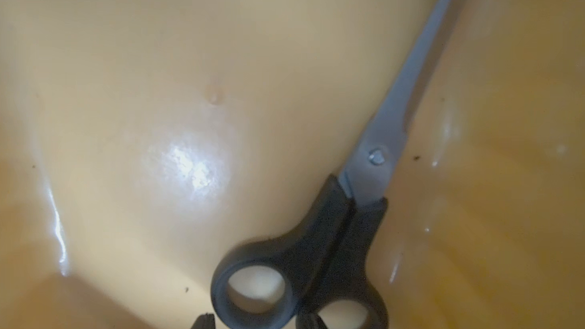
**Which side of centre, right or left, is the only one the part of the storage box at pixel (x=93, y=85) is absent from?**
Right.

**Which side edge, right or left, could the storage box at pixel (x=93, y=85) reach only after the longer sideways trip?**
Right.

